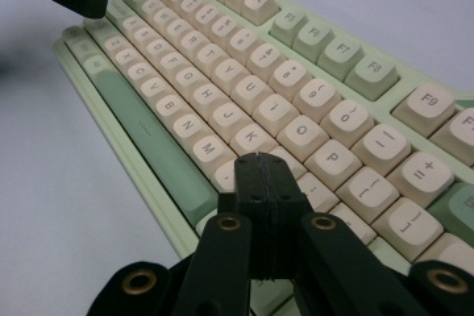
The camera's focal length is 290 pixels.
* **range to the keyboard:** 6.5 inches
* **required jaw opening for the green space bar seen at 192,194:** 0.7 inches
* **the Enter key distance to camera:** 3.9 inches
